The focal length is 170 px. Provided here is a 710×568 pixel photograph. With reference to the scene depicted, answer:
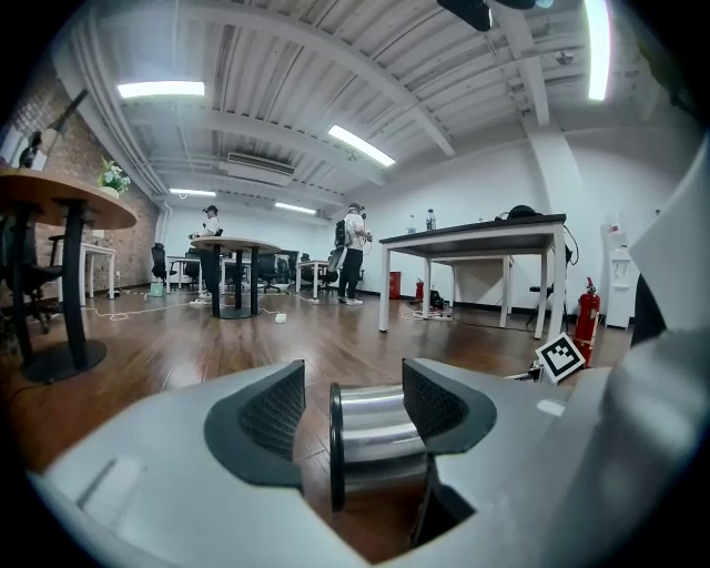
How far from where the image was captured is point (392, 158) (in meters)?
2.391

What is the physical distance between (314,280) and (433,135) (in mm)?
3290

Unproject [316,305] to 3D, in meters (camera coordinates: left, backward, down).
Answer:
(0.569, -2.441, 0.400)

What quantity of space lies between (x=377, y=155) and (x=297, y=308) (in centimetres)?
263.3

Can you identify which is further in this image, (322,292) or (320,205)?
(320,205)

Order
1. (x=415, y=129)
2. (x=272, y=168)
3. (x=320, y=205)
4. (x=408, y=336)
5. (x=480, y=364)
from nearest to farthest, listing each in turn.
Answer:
1. (x=480, y=364)
2. (x=408, y=336)
3. (x=415, y=129)
4. (x=272, y=168)
5. (x=320, y=205)

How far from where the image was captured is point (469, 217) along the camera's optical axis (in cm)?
233.6

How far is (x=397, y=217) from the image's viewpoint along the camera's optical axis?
11.421ft

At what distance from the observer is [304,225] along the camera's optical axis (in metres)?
5.386

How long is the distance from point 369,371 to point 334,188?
16.271 feet

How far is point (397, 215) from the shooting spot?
11.416ft

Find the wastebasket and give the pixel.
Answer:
(377, 438)

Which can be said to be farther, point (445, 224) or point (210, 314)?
point (445, 224)

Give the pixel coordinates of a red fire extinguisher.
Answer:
(585, 315)

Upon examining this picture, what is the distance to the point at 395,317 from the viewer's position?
182.4 centimetres

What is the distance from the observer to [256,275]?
5.379 ft

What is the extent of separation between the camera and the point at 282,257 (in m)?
5.886

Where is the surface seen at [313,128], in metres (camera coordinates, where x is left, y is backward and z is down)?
(0.722, -2.282, -2.634)

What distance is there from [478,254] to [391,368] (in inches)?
53.57
